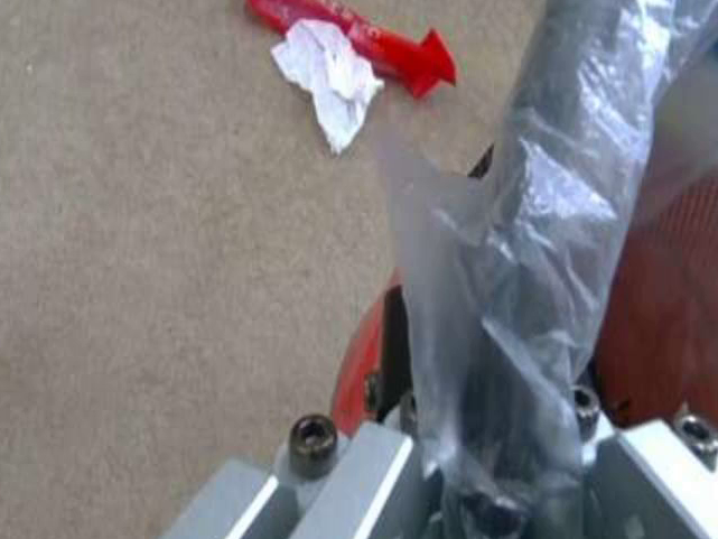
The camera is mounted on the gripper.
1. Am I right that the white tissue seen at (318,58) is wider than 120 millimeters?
no
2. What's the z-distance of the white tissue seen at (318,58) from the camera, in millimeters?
Roughly 559 millimeters from the viewpoint.
